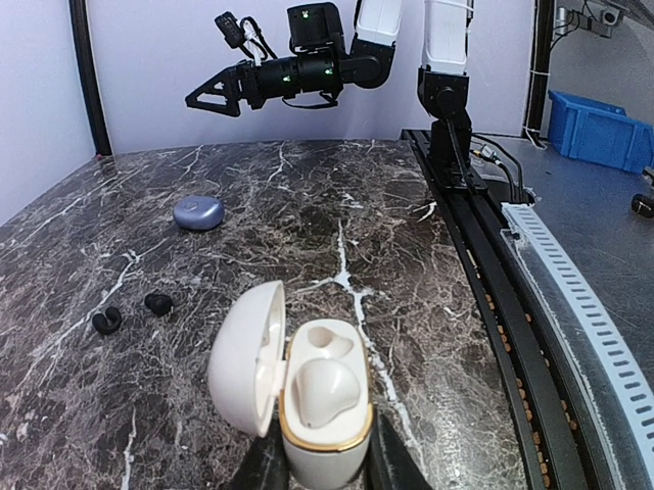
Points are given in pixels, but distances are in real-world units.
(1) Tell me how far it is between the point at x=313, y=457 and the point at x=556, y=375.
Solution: around 22 cm
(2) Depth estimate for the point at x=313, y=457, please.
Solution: around 7 cm
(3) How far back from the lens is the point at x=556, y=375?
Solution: around 20 cm
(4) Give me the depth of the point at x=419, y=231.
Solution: around 36 cm
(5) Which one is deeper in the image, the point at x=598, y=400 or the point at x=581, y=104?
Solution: the point at x=581, y=104
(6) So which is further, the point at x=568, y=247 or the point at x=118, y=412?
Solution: the point at x=568, y=247
